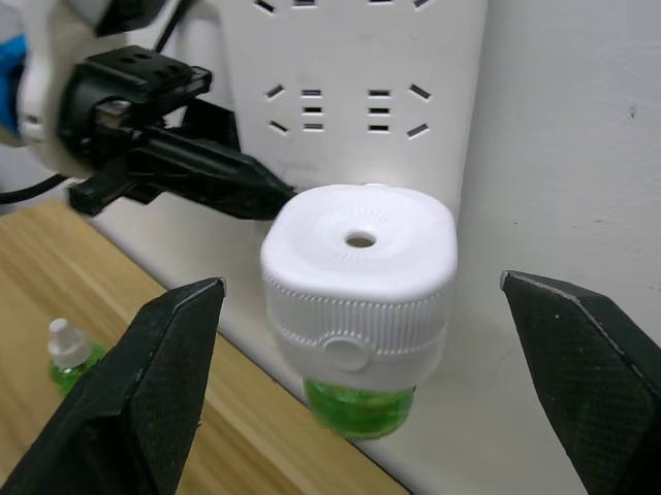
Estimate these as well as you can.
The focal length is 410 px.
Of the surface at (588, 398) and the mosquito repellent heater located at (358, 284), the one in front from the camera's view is the surface at (588, 398).
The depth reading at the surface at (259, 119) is 0.16 meters.
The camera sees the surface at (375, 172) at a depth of 0.16 meters.
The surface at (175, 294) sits 0.09 meters from the camera.
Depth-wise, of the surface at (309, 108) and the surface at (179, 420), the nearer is the surface at (179, 420).
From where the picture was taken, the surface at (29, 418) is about 0.34 meters away.
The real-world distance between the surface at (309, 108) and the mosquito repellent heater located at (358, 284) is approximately 0.08 meters.
